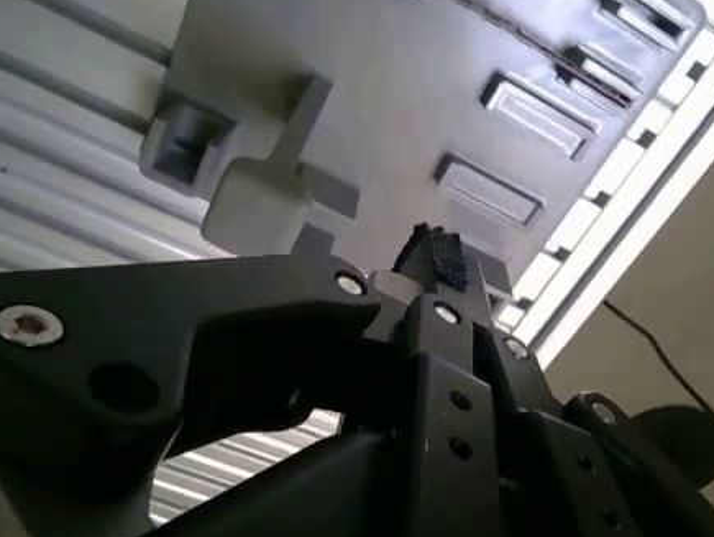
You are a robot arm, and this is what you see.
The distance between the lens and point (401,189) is 35.0 cm.
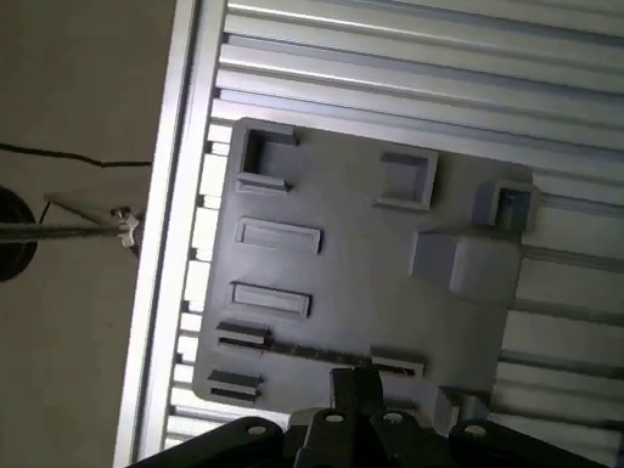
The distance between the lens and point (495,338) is 34.4 cm.
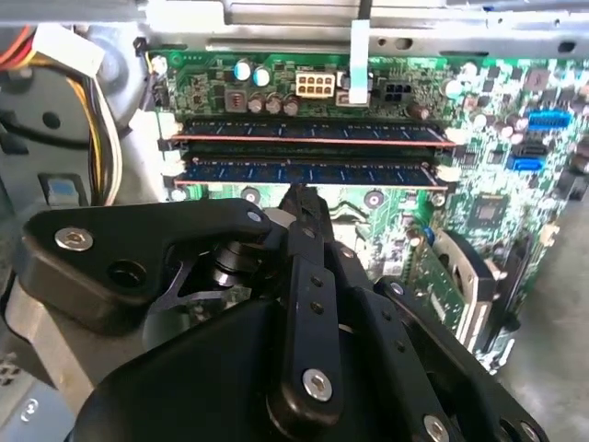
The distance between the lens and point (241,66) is 17.7 cm.
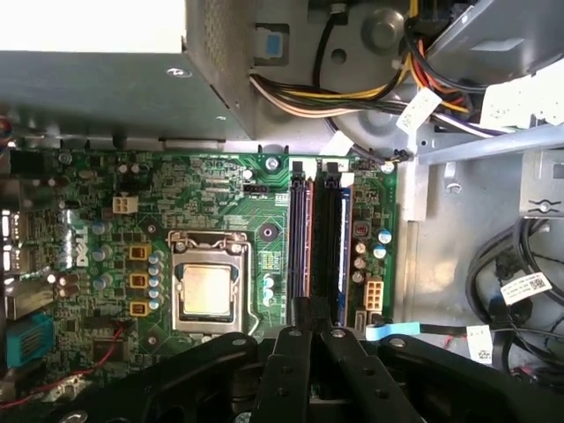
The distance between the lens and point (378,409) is 7.3 cm.
